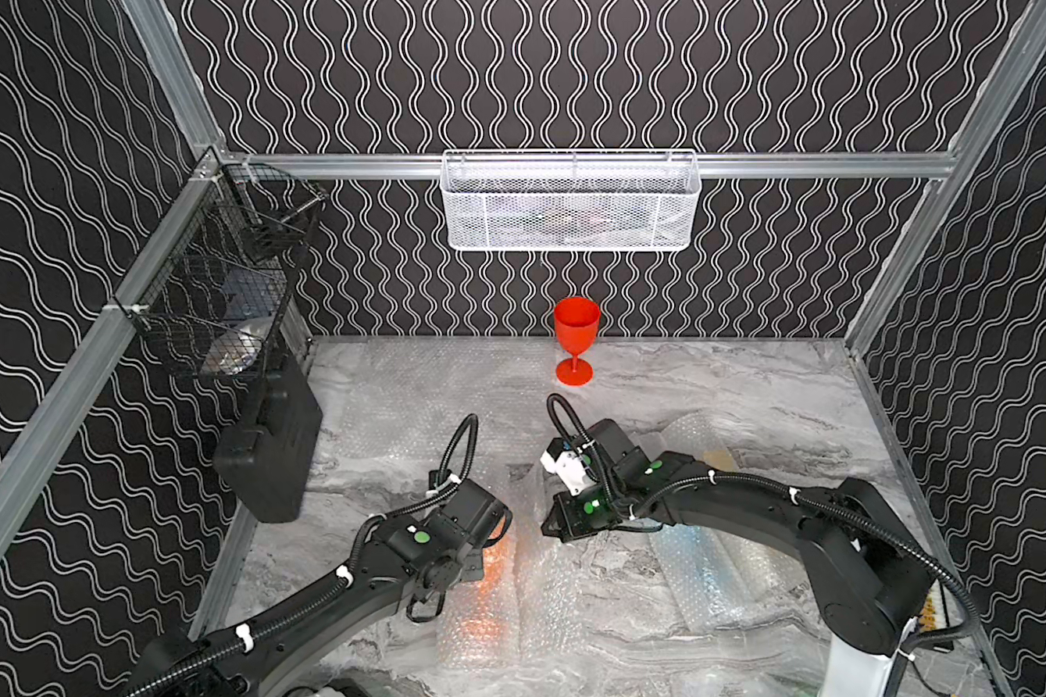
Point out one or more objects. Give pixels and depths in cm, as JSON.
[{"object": "bubble wrapped blue glass", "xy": [719, 581], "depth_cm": 81.7}, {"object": "black speaker box", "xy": [267, 452], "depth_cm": 83.6}]
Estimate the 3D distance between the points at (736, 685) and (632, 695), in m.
0.147
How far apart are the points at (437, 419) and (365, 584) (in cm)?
57.6
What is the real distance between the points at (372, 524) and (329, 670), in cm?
35.1
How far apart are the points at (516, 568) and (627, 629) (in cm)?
18.7
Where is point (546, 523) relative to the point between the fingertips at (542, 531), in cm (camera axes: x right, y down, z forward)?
0.6, -1.6, -1.7
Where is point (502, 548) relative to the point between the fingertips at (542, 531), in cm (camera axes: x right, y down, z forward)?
-5.9, 1.9, -2.5
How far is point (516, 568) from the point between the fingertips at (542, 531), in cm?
6.7
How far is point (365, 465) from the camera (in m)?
1.049
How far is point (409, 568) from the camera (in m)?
0.561
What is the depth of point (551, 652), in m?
0.801
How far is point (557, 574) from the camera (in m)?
0.839
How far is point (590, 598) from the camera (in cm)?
89.0
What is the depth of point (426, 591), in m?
0.589
